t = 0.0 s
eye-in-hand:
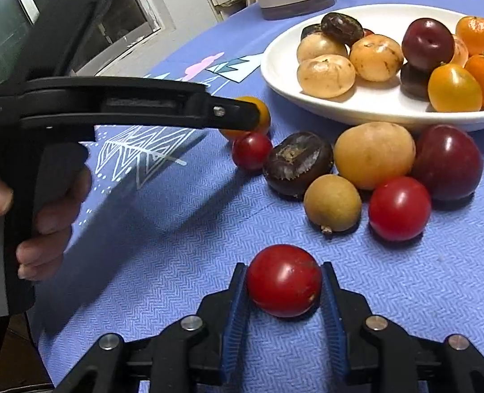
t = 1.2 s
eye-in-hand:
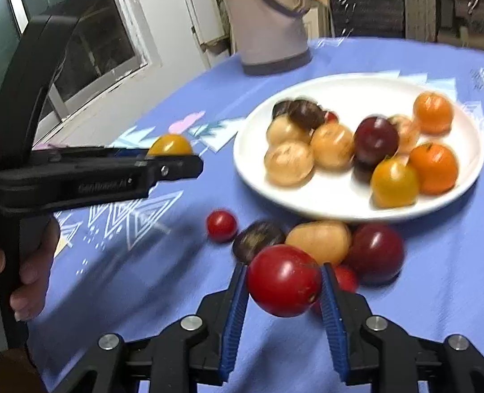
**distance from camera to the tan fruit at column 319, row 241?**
16.5 cm.

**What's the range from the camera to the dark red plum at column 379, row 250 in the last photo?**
15.0 cm.

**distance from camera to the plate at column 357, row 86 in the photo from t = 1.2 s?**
33.1 cm.

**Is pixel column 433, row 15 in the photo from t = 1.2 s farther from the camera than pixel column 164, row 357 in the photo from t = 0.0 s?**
Yes.

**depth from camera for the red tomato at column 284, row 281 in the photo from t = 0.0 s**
10.1 cm.

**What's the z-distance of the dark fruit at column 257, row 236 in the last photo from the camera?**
20.3 cm.

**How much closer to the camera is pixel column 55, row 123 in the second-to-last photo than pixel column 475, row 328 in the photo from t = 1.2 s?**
2.5 cm.

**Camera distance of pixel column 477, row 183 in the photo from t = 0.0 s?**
9.9 cm.

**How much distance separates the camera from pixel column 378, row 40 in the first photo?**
17.0 cm.

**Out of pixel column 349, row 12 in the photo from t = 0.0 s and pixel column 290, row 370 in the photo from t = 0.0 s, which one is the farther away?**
Pixel column 349, row 12 in the photo from t = 0.0 s.

